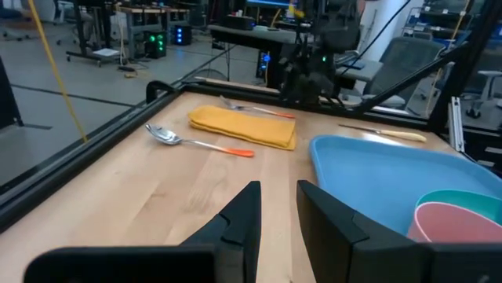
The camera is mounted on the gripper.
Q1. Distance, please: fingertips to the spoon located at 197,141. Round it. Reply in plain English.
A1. Approximately 39cm.

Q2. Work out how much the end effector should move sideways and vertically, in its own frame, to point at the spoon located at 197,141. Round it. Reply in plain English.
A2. Move 12cm left and 10cm down.

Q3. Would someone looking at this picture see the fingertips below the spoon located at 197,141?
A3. Yes.

